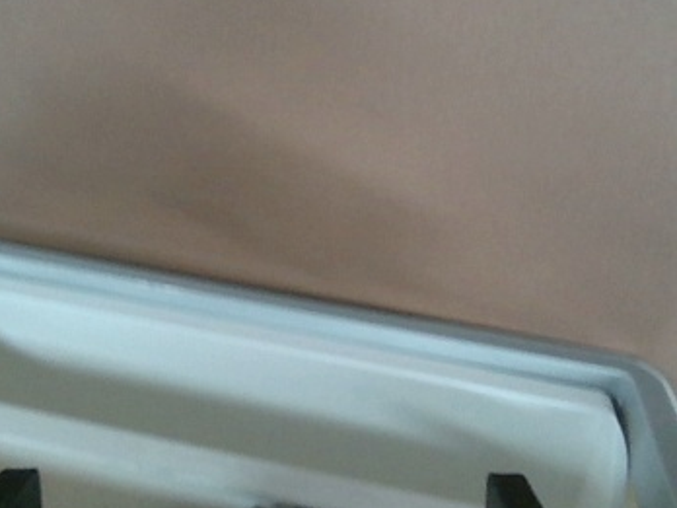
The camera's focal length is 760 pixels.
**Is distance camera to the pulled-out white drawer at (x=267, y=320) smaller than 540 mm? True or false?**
true

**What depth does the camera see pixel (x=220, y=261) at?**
about 272 mm

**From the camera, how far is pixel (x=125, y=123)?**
about 255 mm

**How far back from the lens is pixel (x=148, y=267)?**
about 279 mm

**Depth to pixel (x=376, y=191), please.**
about 250 mm

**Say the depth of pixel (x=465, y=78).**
about 228 mm

